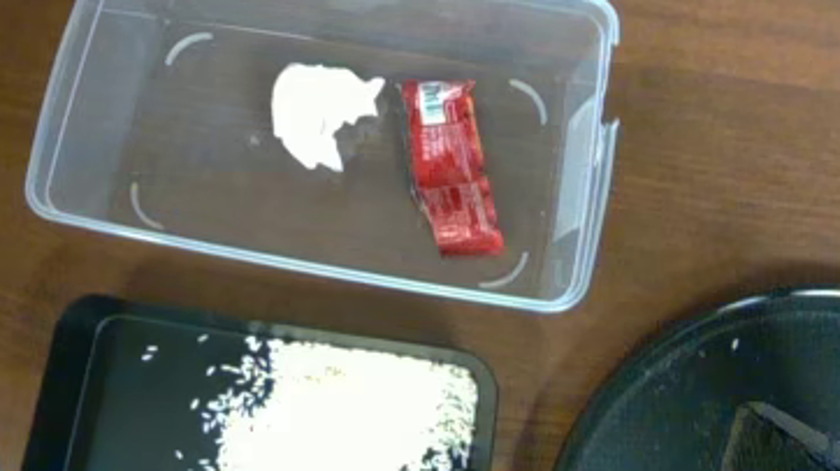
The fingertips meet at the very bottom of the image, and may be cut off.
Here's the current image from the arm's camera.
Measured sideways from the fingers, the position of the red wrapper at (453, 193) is two inches to the right.
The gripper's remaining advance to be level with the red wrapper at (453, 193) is fifteen inches.
